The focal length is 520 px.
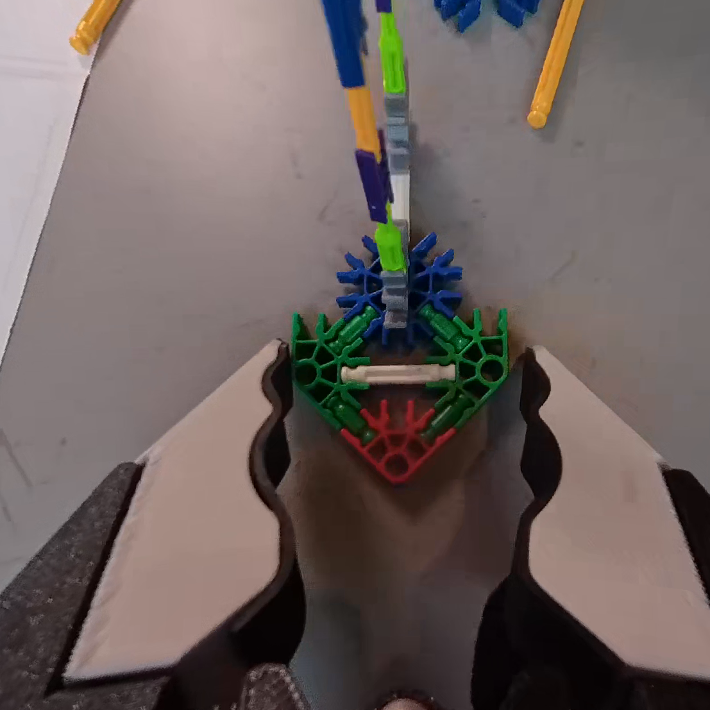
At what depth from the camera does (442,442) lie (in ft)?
0.459

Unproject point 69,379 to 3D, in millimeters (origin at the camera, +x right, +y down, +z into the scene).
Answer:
(-86, 9, 170)

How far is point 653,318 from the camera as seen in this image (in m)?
0.148

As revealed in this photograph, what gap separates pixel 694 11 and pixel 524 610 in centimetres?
20.9

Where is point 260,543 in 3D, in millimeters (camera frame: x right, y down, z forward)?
(-13, 29, 76)

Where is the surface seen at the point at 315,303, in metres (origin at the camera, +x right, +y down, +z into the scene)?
(-0.011, -0.014, 0.166)

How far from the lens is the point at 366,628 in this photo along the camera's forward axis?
0.135 m

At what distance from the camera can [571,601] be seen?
0.063 m

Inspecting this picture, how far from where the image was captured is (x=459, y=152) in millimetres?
174

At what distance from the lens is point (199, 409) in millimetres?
110

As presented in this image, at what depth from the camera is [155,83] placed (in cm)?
19.9

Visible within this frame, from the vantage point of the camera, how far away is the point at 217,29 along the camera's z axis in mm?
202

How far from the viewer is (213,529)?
8.0 centimetres
